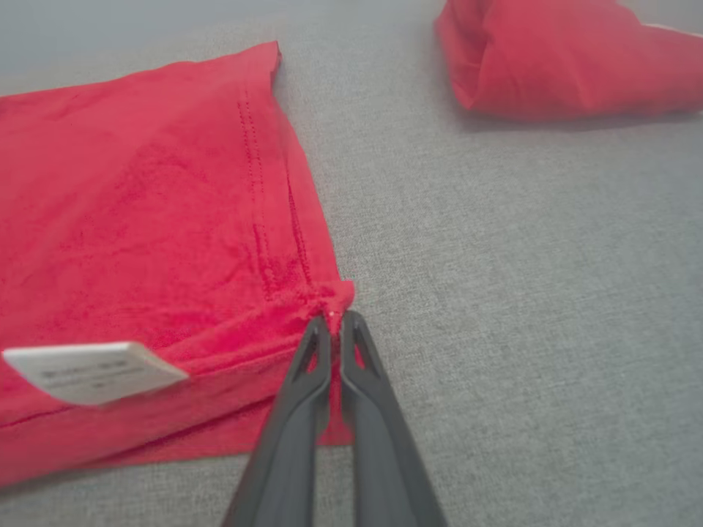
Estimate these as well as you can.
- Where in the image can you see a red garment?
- (580, 63)
